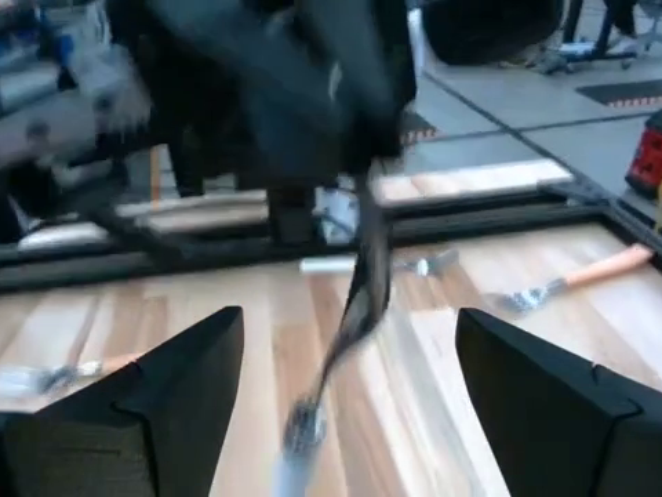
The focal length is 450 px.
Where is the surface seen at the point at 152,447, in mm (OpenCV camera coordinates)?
(-24, 27, 59)

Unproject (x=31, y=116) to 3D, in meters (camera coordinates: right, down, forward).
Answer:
(-0.086, -0.038, 0.123)

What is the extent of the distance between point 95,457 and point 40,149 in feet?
0.374

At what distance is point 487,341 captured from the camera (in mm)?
92

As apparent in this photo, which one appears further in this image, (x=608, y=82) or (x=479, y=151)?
(x=608, y=82)

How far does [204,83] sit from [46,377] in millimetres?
377

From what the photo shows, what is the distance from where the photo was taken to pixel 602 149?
2.742 m

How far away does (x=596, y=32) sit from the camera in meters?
4.284

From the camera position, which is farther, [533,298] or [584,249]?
[584,249]

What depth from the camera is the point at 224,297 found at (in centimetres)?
46.5

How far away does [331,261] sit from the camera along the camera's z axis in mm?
503

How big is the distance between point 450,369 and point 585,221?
0.302 m

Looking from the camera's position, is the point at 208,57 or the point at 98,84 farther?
the point at 98,84

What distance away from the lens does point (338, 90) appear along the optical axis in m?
0.081

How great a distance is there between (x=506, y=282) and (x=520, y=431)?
16.29 inches

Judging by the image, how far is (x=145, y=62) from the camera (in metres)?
0.113

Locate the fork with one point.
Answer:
[304,430]

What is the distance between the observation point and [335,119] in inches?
3.10
